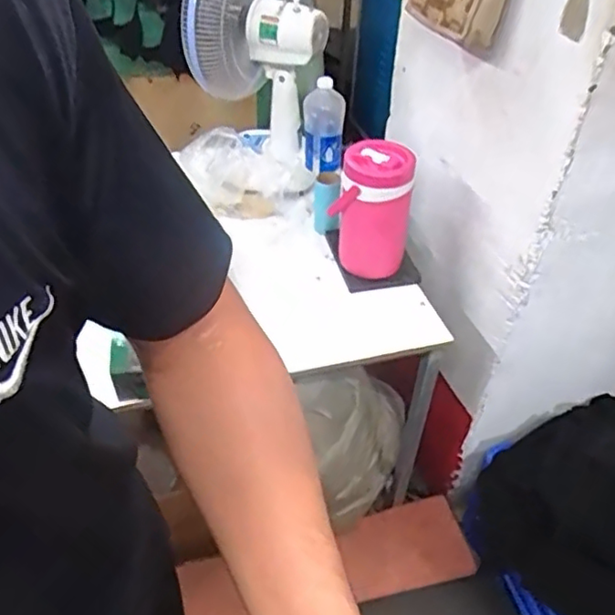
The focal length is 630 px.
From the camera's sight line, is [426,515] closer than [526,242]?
No

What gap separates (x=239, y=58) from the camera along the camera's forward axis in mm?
1388

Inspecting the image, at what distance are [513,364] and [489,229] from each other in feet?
1.034

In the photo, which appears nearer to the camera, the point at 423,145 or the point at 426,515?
the point at 423,145

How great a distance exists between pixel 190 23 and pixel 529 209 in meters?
0.777

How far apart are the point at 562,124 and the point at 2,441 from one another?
3.285ft

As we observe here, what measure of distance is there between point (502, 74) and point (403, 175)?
24.7cm

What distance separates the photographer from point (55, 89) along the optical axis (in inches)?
9.73

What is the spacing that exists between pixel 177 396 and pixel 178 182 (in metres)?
0.132

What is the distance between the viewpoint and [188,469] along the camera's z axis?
390 millimetres

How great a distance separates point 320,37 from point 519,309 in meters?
0.703

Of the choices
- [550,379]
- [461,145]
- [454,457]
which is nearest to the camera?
[461,145]

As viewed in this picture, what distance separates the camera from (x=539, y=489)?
4.467 ft

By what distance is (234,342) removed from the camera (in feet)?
1.280

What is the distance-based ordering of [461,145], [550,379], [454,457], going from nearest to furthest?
1. [461,145]
2. [550,379]
3. [454,457]

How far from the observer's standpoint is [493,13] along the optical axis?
1.070 metres

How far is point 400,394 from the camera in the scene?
172.5 centimetres

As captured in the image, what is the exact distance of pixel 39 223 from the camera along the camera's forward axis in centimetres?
24.2

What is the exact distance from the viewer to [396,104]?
1.484 meters

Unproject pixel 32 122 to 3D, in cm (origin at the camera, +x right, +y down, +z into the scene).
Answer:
(-10.4, -7.0, 23.7)

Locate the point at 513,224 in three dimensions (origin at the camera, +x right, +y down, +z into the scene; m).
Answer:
(0.394, -0.160, 1.203)

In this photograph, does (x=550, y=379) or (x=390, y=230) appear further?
(x=550, y=379)

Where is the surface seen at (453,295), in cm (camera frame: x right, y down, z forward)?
(33.4, -2.8, 144.2)
